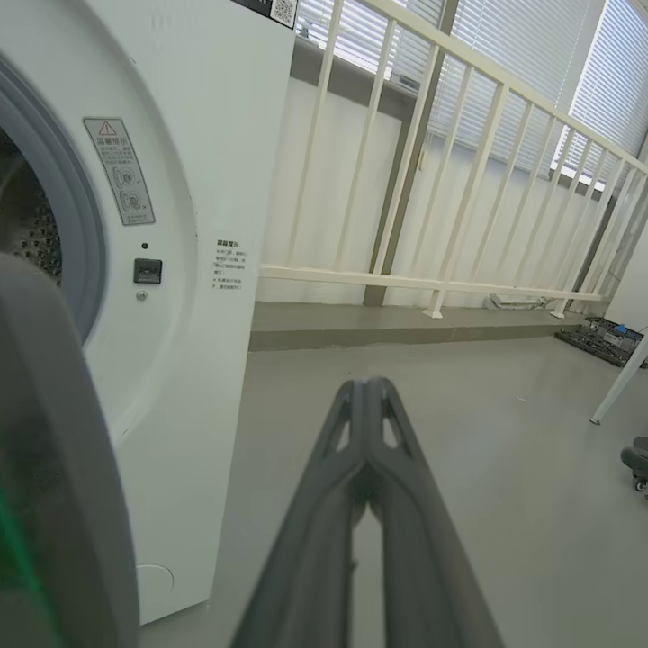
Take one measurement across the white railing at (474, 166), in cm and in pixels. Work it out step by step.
Physical size ≈ 88.6 cm
Edge pixels: (434, 317), (502, 68)
Apparent size = √((502 - 434)² + (317 - 68)²) = 258 px
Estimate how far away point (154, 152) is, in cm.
34.1
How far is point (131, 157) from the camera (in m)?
0.334
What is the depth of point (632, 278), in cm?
239.4
